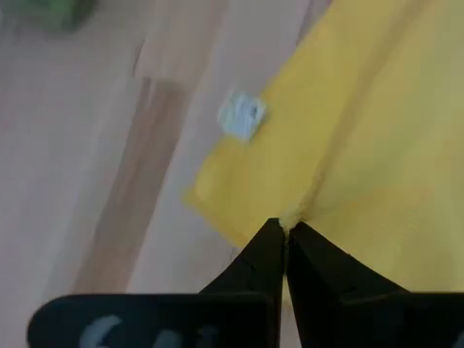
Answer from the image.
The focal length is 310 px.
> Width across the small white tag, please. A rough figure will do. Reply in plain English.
To grasp the small white tag, the gripper must open about 2 centimeters.
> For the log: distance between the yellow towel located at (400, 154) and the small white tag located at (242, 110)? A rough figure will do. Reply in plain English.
From the yellow towel located at (400, 154) to the small white tag located at (242, 110) it is 8 centimeters.
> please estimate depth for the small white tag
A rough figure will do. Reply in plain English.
The picture puts the small white tag at a depth of 16 centimeters.
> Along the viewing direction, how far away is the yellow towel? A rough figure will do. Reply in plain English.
The camera sees the yellow towel at a depth of 15 centimeters.
